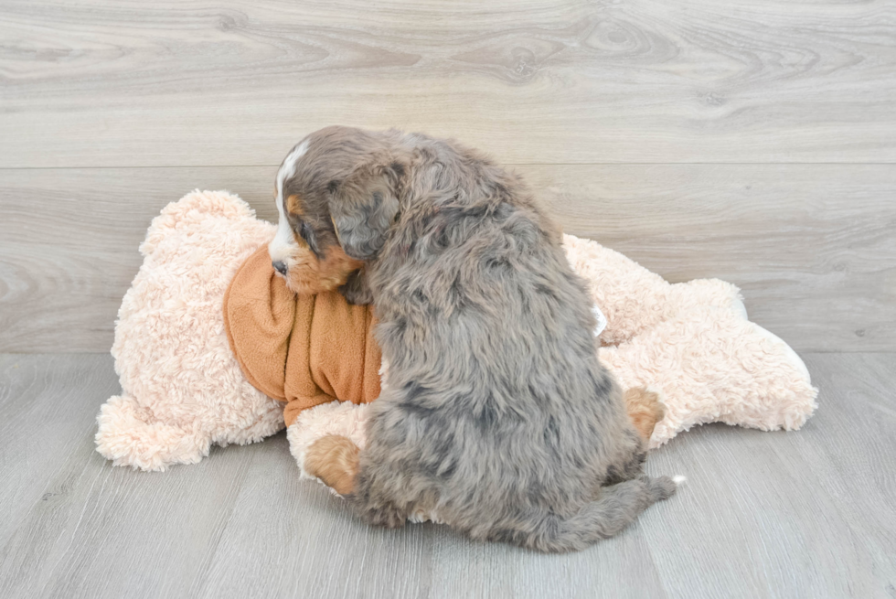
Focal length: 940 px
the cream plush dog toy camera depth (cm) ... 70.9
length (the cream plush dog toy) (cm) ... 53.7
